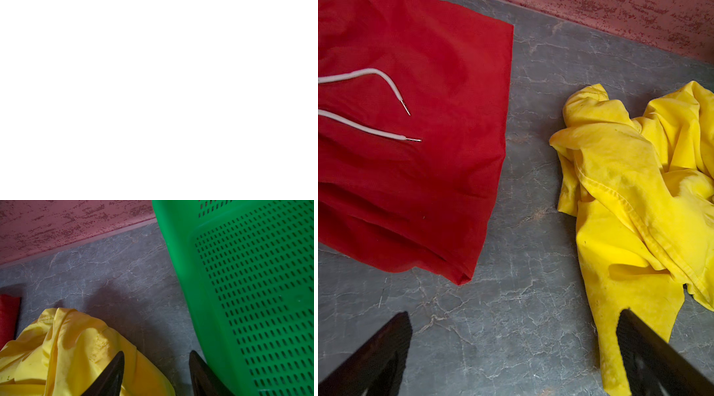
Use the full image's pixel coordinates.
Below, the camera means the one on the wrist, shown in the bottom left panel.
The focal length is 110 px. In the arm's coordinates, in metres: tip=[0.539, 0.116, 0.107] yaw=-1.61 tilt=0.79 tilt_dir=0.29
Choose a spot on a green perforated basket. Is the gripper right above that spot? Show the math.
Green perforated basket: pixel (255, 285)
Where the gripper would land: (171, 343)
Error right in the image: about 0.118 m
Error up in the image: about 0.074 m
Image right, in the arm's axes = (cos(yaw), sin(yaw)) = (cos(-1.61), sin(-1.61)) = (-0.039, -0.999)
Image up, in the arm's axes = (-sin(yaw), cos(yaw)) = (0.999, -0.039)
Move = error right * image right + error up * image up = 0.118 * (-0.039, -0.999) + 0.074 * (0.999, -0.039) = (0.069, -0.121) m
Target = tip + move = (0.539, 0.116) + (0.069, -0.121) = (0.608, -0.005) m
Length of the move = sqrt(0.069^2 + (-0.121)^2) = 0.139 m
Lined up (within 0.02 m)? 0.139 >= 0.02, so no
